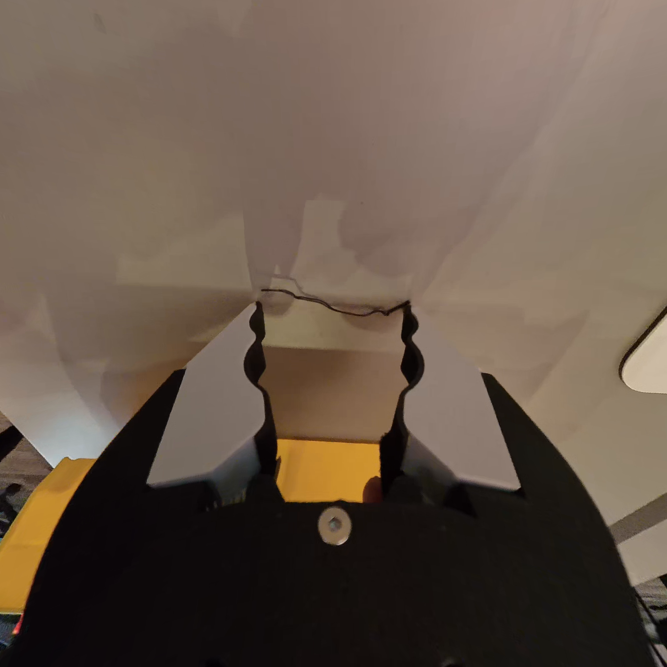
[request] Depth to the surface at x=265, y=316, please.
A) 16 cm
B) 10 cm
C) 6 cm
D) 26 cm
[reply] A
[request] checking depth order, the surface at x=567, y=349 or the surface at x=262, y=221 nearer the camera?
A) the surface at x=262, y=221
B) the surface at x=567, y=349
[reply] A
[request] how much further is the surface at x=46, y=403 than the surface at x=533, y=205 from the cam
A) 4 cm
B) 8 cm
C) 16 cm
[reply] B
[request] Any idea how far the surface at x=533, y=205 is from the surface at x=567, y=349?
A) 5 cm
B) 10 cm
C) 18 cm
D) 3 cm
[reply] B
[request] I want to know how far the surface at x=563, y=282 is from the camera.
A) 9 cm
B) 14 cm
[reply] B
